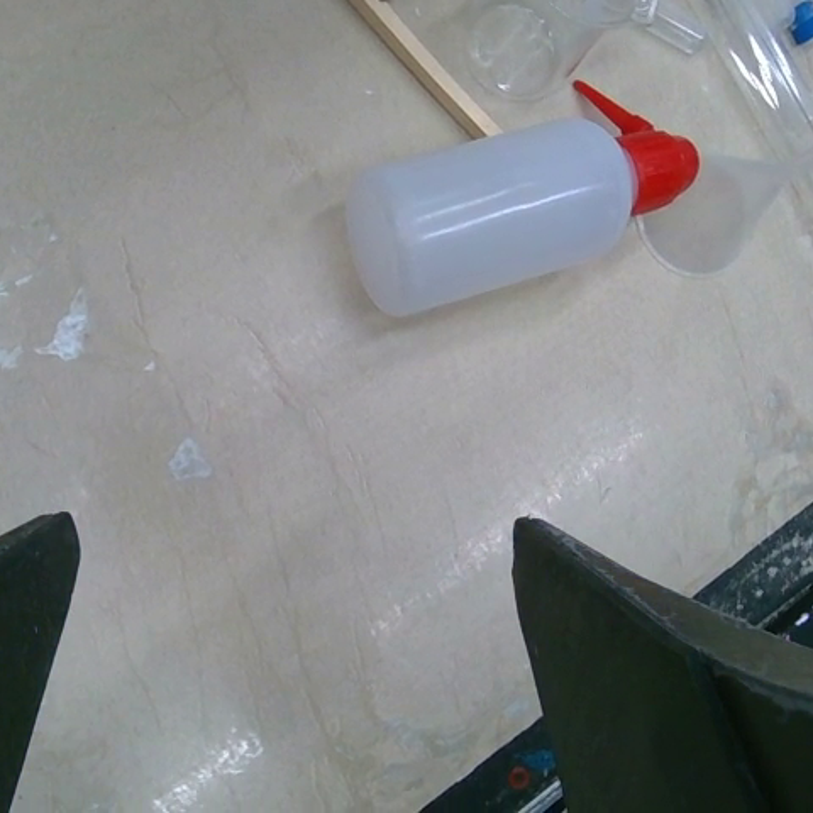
<question>If the photo were rotated 360 degrees, which side would the plastic funnel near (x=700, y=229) end up on, left or right?</question>
<answer>right</answer>
<question>Listing them right to left as the camera sees them, which should I name first, the bottle near (x=475, y=215) or the plastic funnel?</question>
<answer>the plastic funnel</answer>
